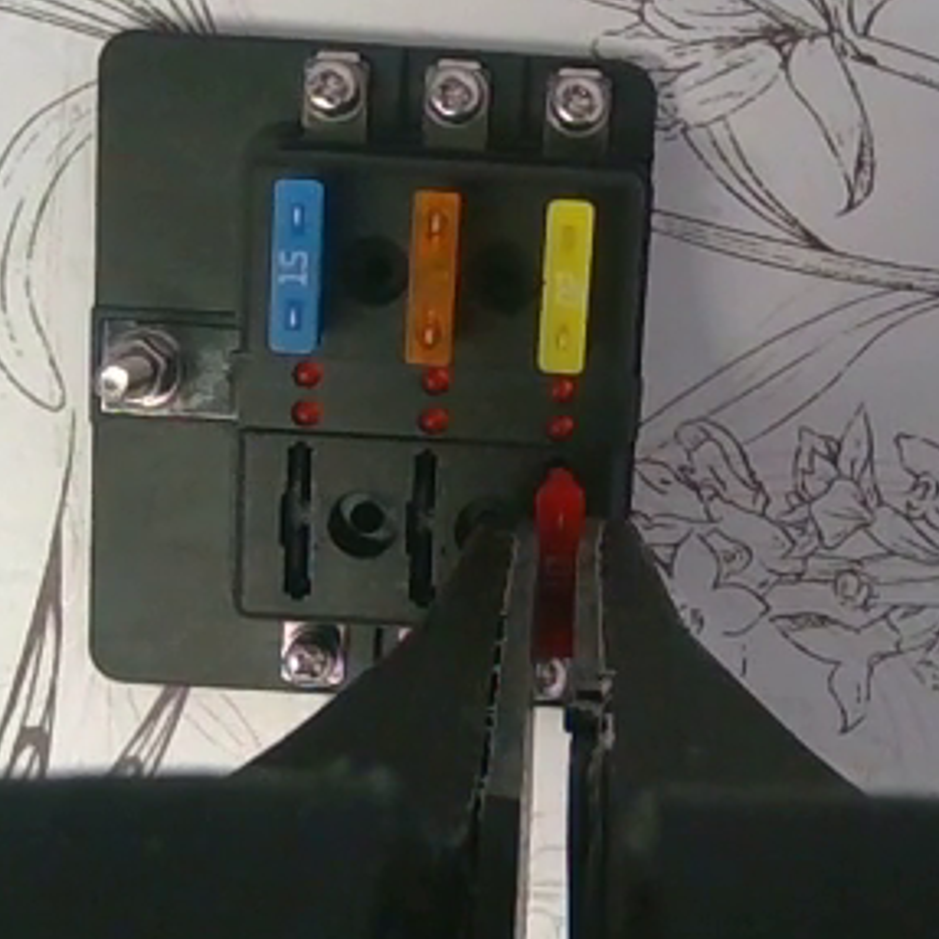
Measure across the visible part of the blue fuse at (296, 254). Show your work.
True size ~ 2.0 cm
Edge pixels: (296, 178), (296, 351)
Size in the image = 351 - 178 = 173 px
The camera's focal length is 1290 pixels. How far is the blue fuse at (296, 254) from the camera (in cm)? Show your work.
Distance from the camera = focal length * true size / size in the image = 1290 * 2.0 / 173 = 14.9 cm
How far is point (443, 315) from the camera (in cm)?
15.2
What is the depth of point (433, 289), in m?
0.152
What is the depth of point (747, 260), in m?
0.171
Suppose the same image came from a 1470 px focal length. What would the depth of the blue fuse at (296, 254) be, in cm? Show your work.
Distance from the camera = focal length * true size / size in the image = 1470 * 2.0 / 173 = 17.0 cm
